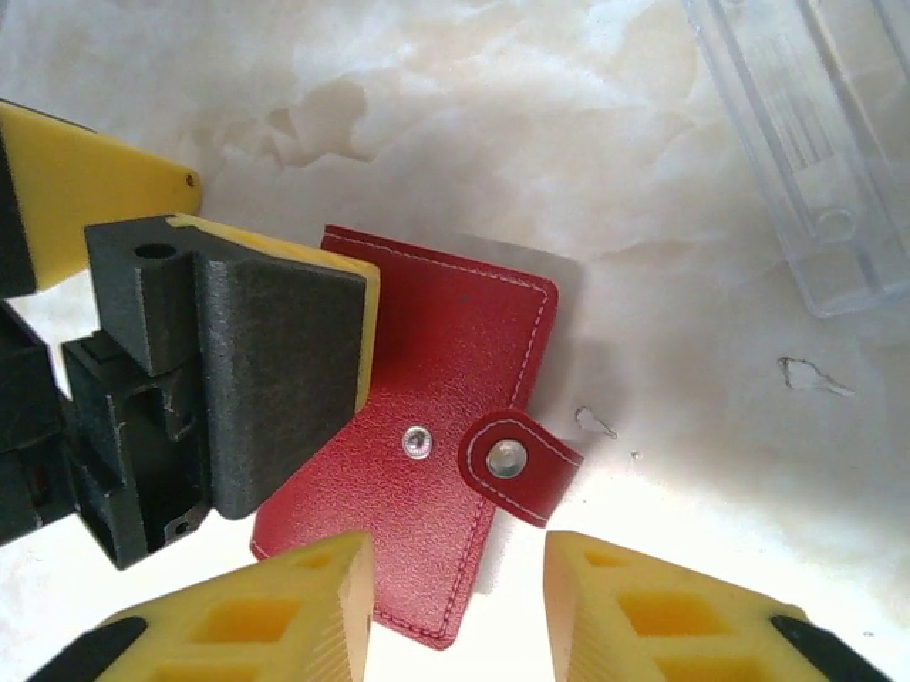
gripper pushed 1 inch where it points... still short of the red wallet @ (x=444, y=448)?
yes
